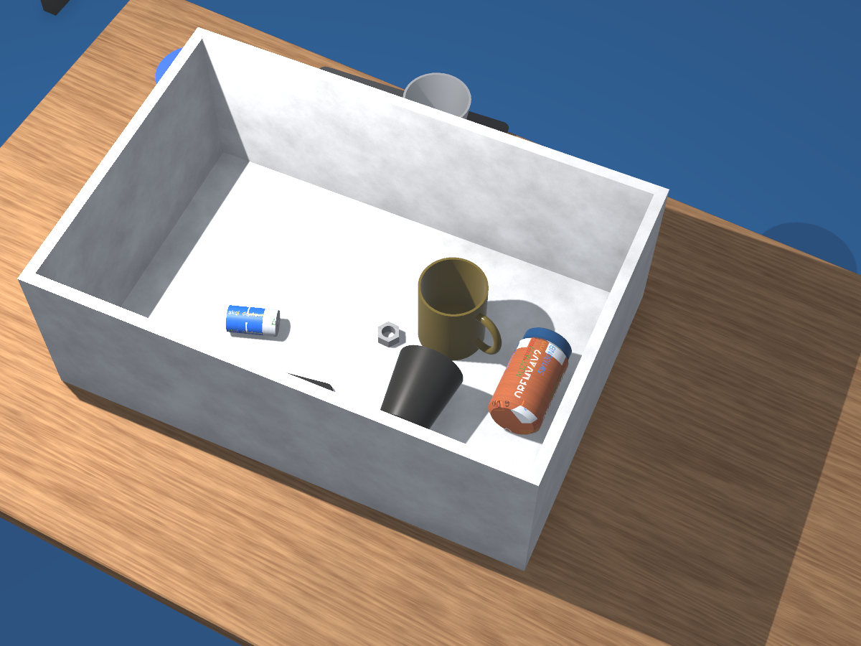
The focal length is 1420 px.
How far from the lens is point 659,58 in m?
3.251

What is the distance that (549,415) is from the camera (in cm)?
168.1

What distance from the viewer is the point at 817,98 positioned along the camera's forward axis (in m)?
3.191

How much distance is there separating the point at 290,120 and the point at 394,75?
1489 mm

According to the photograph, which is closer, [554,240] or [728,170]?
[554,240]

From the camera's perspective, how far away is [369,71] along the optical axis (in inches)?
126.90

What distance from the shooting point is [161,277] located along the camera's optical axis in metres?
1.781

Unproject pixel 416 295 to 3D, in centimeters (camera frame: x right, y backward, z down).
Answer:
(-1.7, -177.0, -3.4)

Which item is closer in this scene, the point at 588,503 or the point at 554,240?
the point at 588,503

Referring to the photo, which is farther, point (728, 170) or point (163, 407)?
point (728, 170)

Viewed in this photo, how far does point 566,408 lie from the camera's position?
4.724 feet

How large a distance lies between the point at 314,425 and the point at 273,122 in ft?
1.523

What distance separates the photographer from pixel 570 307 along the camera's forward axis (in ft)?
5.780

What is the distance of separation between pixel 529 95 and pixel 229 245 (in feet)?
4.990

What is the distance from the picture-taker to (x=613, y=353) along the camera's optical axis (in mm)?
1670

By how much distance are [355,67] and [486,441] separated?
5.707ft

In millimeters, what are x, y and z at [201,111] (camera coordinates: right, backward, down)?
(-287, -1776, -265)
